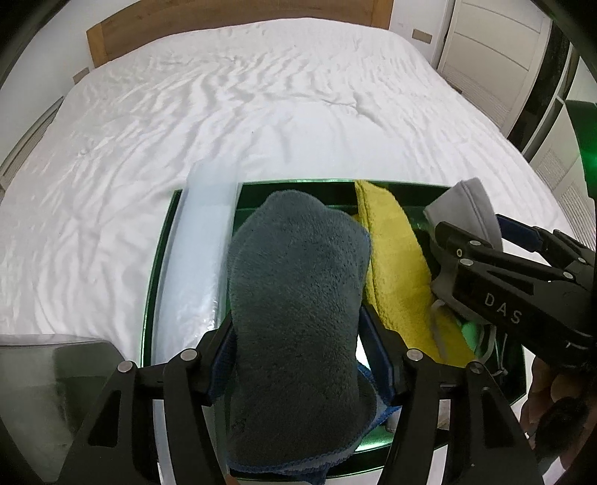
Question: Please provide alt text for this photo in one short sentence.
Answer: A robotic gripper is positioned around a dark grey cloth above a green container, with a yellow cloth nearby and a white-covered bed behind.

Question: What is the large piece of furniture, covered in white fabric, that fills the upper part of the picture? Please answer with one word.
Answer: Bed

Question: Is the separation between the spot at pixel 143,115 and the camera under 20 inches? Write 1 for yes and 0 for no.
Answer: 1

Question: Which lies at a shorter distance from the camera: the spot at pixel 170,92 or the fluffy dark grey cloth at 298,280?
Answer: the fluffy dark grey cloth at 298,280

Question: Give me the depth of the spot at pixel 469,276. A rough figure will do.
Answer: 4 inches

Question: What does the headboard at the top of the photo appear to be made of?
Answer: The headboard appears to be made of wood.

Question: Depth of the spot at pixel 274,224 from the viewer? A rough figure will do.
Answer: 4 inches

